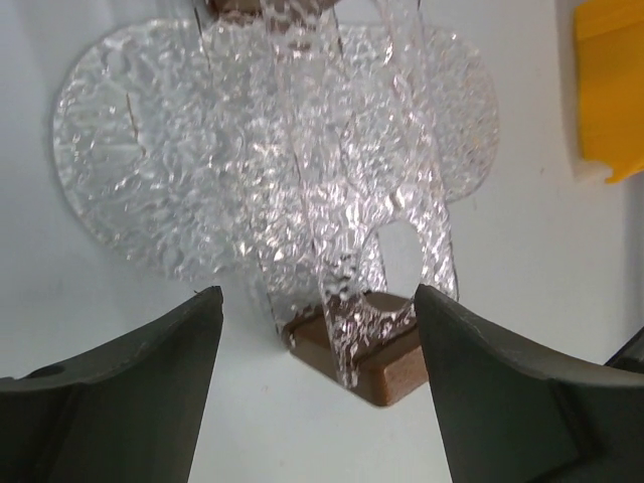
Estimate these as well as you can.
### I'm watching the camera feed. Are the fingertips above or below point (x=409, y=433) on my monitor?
The fingertips appear above point (x=409, y=433) in the photo.

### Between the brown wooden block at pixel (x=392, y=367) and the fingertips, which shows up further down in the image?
The brown wooden block at pixel (x=392, y=367) is further down in the image.

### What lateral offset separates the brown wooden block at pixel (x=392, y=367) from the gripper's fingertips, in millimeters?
Estimate: 28 millimetres to the right.

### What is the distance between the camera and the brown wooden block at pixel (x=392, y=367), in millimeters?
About 153 millimetres from the camera.

